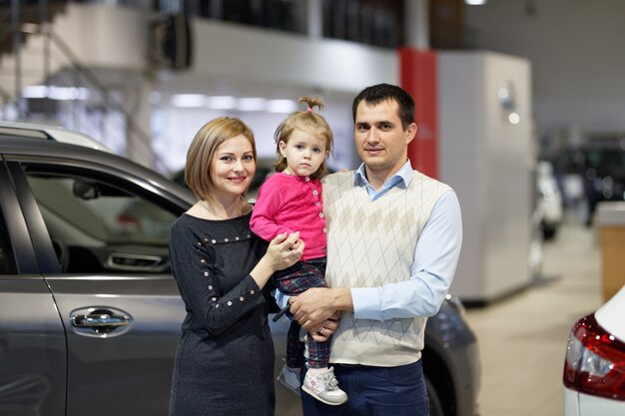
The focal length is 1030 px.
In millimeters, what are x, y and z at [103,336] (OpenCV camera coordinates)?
(-709, 436, 3494)

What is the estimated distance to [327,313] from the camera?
2.77 meters

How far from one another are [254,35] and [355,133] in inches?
636

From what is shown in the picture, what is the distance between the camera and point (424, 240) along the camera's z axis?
2826 millimetres

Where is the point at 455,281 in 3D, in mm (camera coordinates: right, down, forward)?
(1438, 742, 10352)

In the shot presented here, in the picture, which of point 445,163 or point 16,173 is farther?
point 445,163

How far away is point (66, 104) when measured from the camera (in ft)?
59.5

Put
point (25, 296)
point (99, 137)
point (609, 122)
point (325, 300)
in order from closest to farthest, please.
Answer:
point (325, 300) → point (25, 296) → point (99, 137) → point (609, 122)

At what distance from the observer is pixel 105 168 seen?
3.74 m

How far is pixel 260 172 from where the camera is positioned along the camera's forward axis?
10352 mm

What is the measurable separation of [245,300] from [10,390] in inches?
40.5

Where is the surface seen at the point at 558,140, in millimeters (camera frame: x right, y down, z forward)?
(10151, -2800, 42531)

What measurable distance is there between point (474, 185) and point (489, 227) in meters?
0.51

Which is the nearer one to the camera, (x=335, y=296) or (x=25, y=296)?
(x=335, y=296)

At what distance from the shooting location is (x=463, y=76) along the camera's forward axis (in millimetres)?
10188

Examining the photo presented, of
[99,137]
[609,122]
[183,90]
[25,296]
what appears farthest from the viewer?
[609,122]

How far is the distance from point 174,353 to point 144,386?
15 cm

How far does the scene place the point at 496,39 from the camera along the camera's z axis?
27484mm

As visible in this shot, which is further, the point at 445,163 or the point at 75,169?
the point at 445,163

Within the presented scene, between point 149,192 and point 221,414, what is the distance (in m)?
1.16

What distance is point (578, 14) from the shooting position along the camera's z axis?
24.4 metres

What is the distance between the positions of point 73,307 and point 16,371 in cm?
28

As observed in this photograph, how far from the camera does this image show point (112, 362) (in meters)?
3.50
